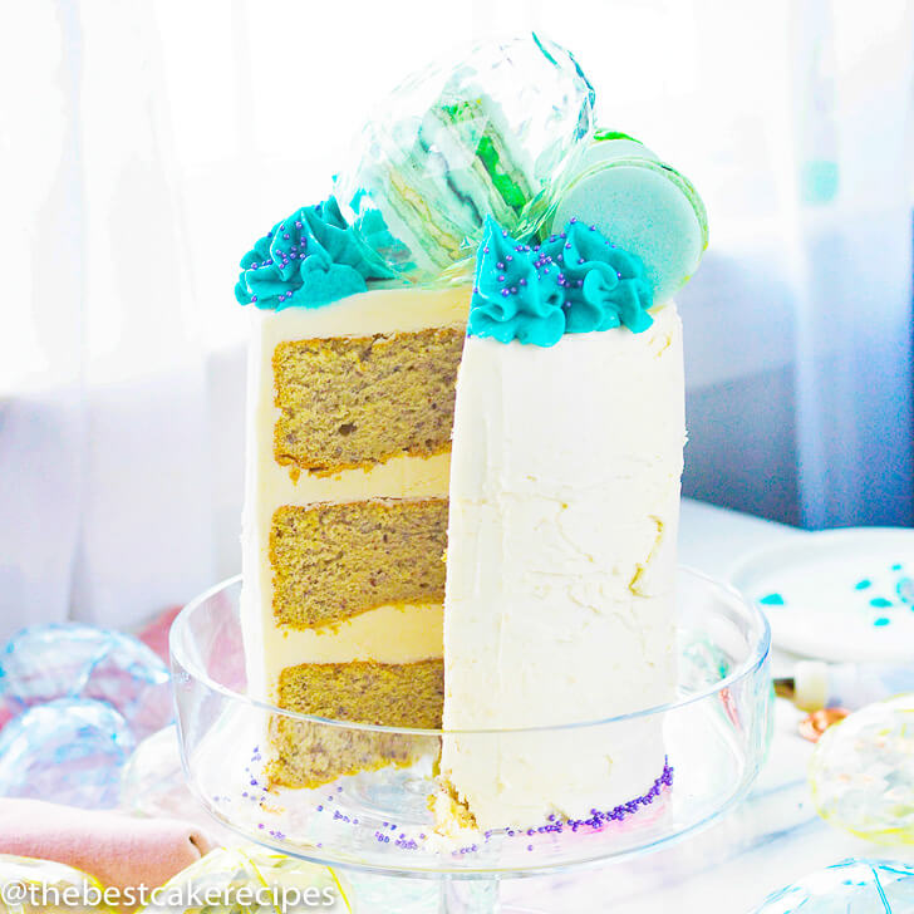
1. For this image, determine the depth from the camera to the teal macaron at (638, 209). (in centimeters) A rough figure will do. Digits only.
60
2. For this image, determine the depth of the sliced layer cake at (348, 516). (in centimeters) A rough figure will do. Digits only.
69
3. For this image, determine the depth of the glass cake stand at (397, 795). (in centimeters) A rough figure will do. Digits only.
63
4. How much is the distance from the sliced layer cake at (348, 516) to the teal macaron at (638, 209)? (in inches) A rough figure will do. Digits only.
6
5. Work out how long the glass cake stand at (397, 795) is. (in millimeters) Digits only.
192
